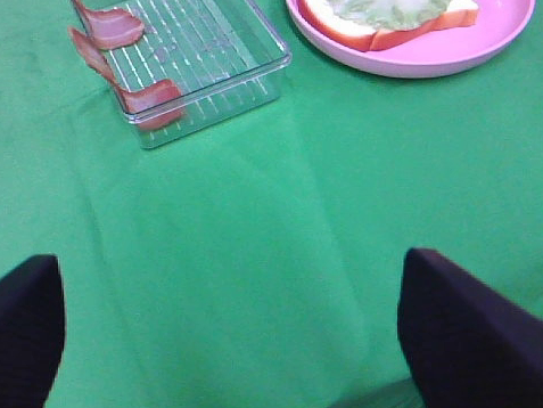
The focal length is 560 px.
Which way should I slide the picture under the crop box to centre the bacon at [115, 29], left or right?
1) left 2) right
2
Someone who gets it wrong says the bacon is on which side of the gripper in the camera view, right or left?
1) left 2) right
2
